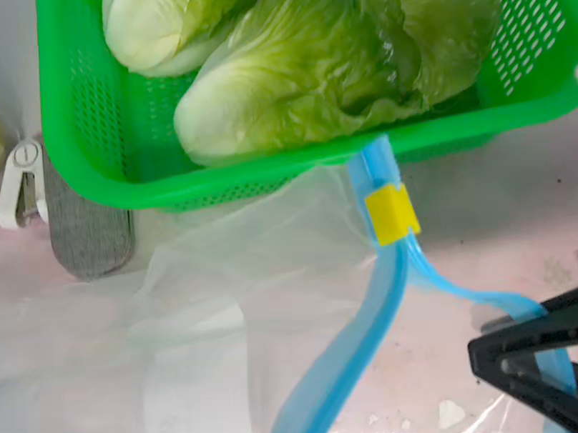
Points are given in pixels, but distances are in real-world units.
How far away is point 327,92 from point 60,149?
0.563 feet

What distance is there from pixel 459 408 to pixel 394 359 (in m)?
0.055

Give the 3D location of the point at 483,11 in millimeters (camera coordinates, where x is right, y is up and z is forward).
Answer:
(129, 125, 334)

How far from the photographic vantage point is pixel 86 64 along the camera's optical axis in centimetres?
36.9

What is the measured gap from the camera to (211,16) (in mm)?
371

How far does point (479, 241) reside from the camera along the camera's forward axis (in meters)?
0.381

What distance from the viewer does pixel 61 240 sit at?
354 mm

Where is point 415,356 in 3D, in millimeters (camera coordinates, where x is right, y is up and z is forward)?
(92, -98, 351)

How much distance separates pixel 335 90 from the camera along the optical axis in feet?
0.917

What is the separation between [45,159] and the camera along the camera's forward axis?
37.5 cm

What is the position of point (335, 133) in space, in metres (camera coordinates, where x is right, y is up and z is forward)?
(0.026, 0.044, 0.289)

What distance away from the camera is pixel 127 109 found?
0.416 metres

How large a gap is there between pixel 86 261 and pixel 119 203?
0.269 ft

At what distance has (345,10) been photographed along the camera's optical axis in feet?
0.884

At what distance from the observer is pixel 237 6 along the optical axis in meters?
0.370
